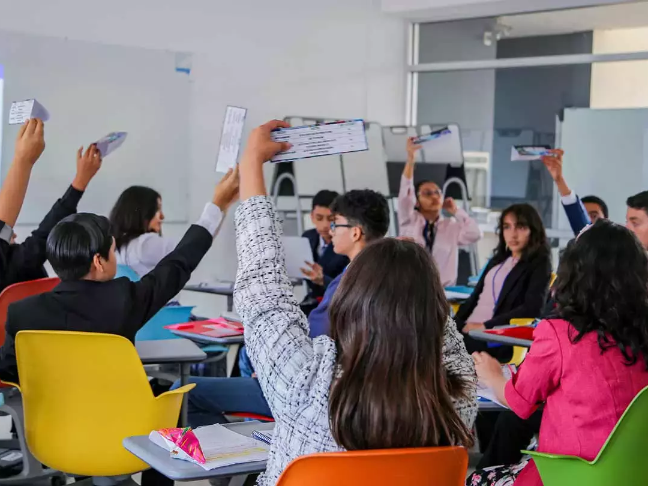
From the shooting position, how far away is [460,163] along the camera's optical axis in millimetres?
7773

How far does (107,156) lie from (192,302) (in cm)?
157

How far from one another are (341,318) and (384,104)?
710 cm

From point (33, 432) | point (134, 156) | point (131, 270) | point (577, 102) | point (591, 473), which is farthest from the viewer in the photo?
point (577, 102)

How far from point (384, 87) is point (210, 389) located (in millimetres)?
5750

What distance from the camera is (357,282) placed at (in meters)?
1.54

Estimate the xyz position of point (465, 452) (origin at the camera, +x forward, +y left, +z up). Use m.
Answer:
(1.60, -0.27, -0.40)

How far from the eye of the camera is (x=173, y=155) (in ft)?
22.2

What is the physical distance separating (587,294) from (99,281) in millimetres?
1575

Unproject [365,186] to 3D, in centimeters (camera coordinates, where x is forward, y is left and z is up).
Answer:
(789, -39, 53)

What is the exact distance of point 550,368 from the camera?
7.66 ft

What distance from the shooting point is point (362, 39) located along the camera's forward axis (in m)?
8.16

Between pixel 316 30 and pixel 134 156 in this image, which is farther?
pixel 316 30

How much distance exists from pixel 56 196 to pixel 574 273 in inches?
176

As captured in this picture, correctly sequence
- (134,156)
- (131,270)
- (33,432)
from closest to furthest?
1. (33,432)
2. (131,270)
3. (134,156)

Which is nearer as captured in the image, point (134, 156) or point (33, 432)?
point (33, 432)

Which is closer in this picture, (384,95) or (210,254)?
(210,254)

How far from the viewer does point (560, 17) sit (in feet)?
25.1

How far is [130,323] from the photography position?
2.84 m

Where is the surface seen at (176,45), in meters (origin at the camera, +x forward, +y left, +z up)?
(6.72, 1.19, 1.59)

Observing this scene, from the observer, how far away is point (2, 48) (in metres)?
5.65

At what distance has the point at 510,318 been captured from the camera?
4.62m

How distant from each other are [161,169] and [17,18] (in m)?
1.58
